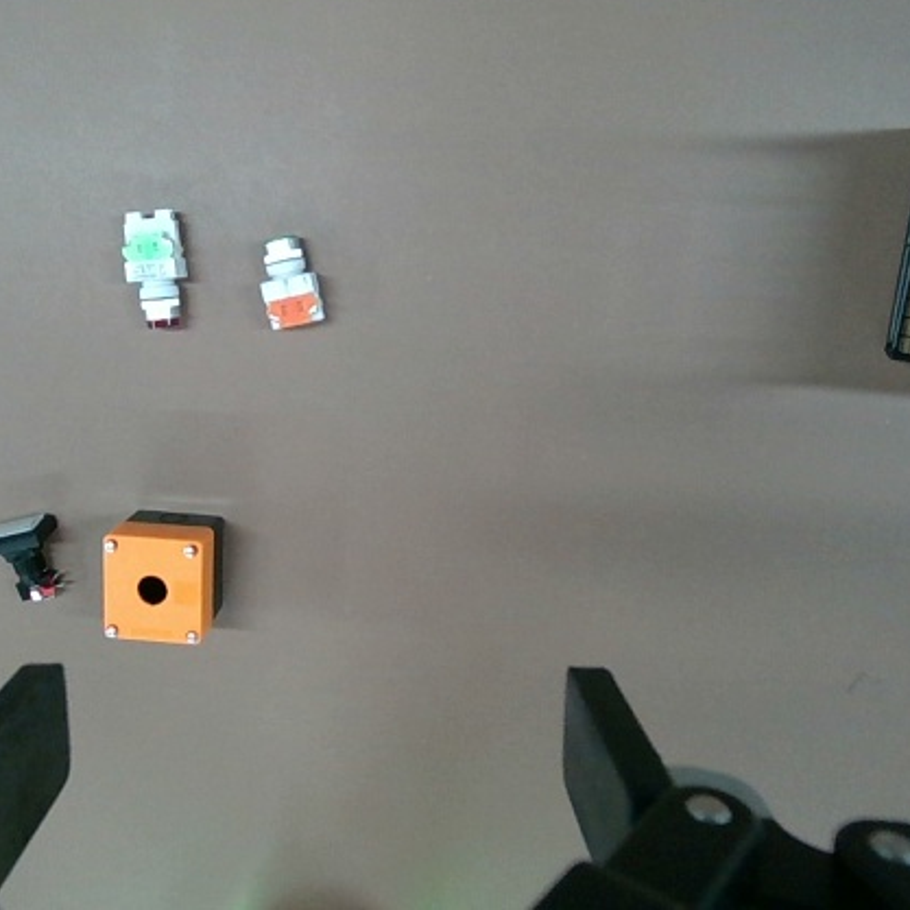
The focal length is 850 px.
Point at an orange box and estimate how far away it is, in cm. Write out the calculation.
Location: (160, 555)
Endpoints: (106, 575), (222, 579)
Size in the image = √((222 − 106)² + (579 − 575)²) = 116 px
True size ≈ 8.3 cm
Depth = focal length × true size ÷ size in the image = 850 × 8.3 ÷ 116 = 60.8 cm
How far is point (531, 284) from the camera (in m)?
0.604
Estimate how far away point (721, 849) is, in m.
0.097
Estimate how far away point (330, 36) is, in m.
0.589
